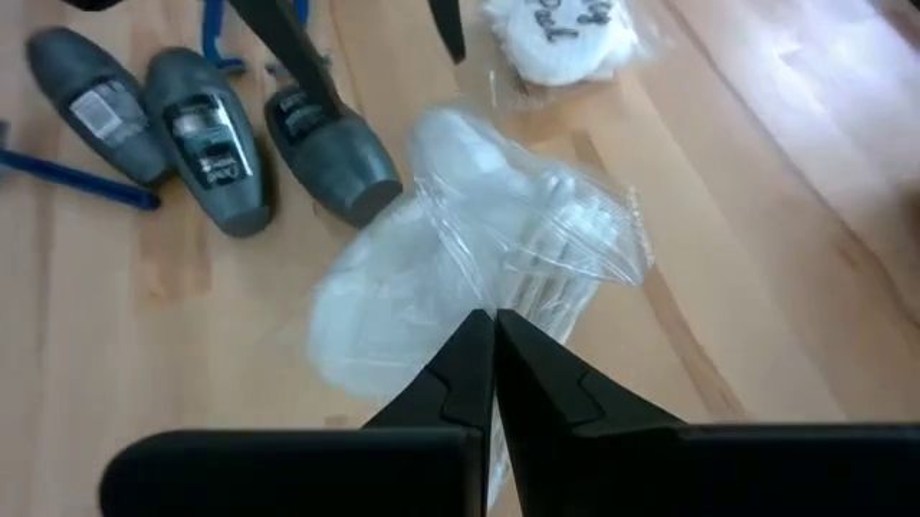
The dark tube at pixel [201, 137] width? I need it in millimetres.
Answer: My estimate is 42 millimetres.
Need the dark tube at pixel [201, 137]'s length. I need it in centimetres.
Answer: Approximately 11.5 centimetres.
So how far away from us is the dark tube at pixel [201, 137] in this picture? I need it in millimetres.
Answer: Maybe 239 millimetres.
